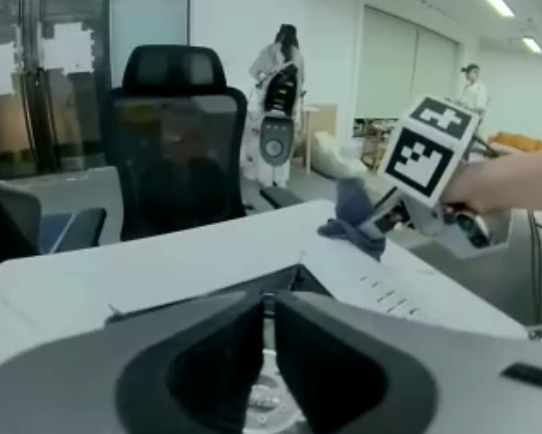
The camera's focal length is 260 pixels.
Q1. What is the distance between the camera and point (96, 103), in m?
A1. 2.341 meters

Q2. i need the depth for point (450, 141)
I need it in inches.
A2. 7.2 inches

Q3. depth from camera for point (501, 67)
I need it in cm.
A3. 349.6 centimeters

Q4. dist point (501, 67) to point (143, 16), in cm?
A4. 620.1 centimeters

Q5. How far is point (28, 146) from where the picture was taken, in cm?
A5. 217.6 centimeters

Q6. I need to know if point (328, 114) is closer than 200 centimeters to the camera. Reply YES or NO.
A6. NO

